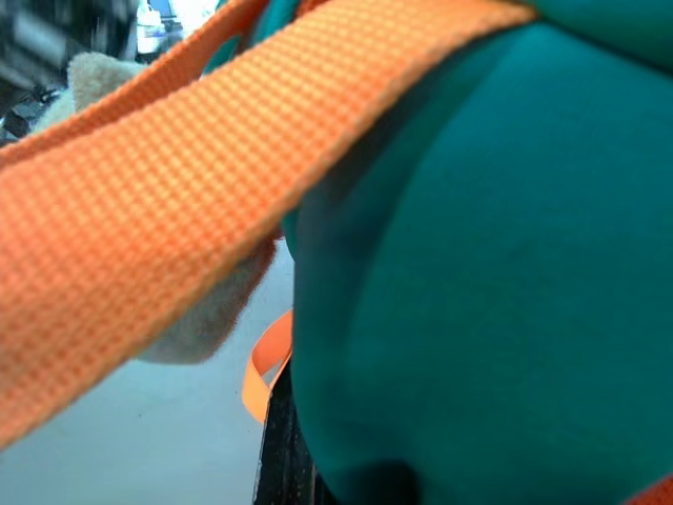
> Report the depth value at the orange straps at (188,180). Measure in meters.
0.039
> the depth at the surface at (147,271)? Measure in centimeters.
3.8
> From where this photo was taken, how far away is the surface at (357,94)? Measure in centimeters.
4.0
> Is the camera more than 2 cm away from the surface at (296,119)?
Yep.
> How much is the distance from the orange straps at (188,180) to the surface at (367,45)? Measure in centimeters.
2.2
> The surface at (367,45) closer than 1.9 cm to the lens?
Nope.
